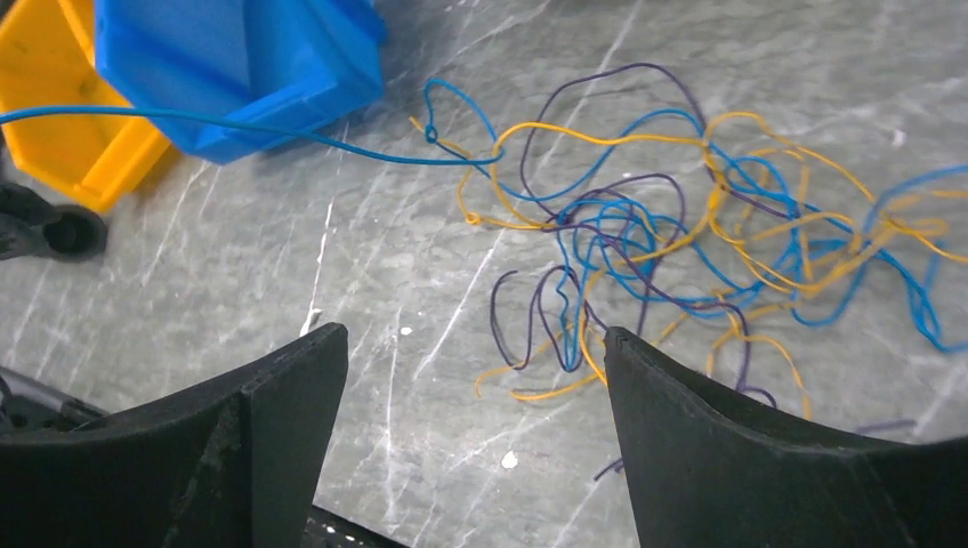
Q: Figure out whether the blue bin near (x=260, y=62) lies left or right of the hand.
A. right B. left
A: B.
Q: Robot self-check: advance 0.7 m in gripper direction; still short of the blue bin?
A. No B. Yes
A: A.
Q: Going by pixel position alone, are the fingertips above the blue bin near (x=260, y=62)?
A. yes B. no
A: B.
